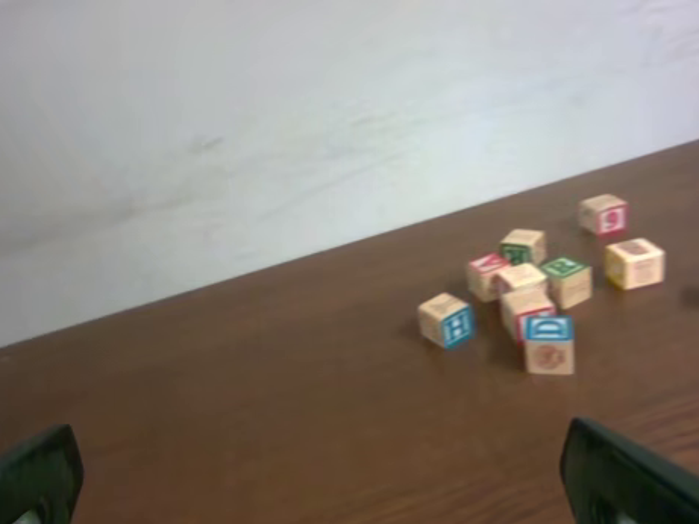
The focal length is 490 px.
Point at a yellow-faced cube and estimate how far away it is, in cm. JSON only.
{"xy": [634, 256], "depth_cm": 39.8}
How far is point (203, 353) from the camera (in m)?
0.498
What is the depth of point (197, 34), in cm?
51.9
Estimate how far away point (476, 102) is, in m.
0.591
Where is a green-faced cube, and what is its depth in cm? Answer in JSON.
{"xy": [570, 273], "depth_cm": 40.3}
